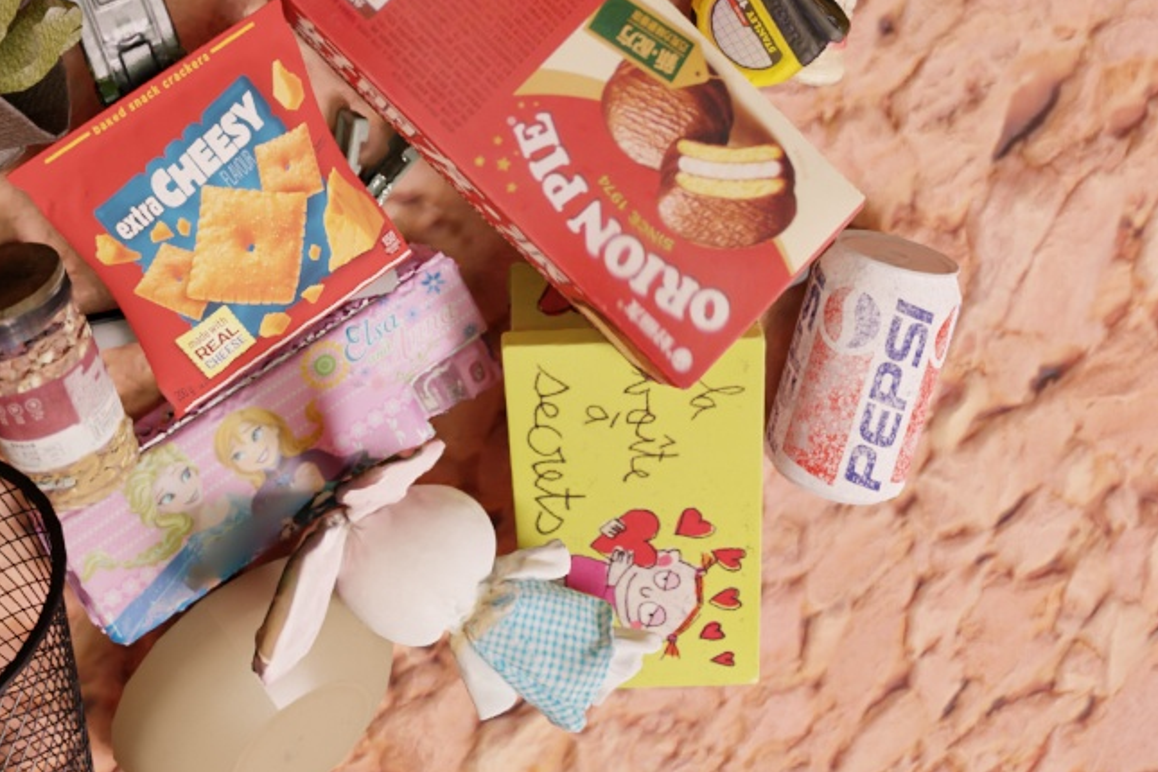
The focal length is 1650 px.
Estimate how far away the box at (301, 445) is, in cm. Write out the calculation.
Opposite edges: (74, 589), (478, 307)
Actual size across the view: about 22.9 cm
Size in pixels = sqrt((478 - 74)^2 + (589 - 307)^2) = 493 px
Distance = focal length * actual size / size in pixels = 1650 * 22.9 / 493 = 76.6 cm
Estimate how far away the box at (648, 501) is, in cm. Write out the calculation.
Opposite edges: (517, 266), (755, 680)
Actual size across the view: about 23.5 cm
Size in pixels = sqrt((755 - 517)^2 + (680 - 266)^2) = 478 px
Distance = focal length * actual size / size in pixels = 1650 * 23.5 / 478 = 81.1 cm
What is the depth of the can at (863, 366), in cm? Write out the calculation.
Opposite edges: (898, 236), (823, 497)
Actual size across the view: about 14.9 cm
Size in pixels = sqrt((898 - 823)^2 + (497 - 236)^2) = 272 px
Distance = focal length * actual size / size in pixels = 1650 * 14.9 / 272 = 90.4 cm
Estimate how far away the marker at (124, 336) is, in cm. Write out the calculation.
Opposite edges: (93, 334), (396, 273)
Actual size across the view: about 13.9 cm
Size in pixels = sqrt((396 - 93)^2 + (334 - 273)^2) = 309 px
Distance = focal length * actual size / size in pixels = 1650 * 13.9 / 309 = 74.2 cm
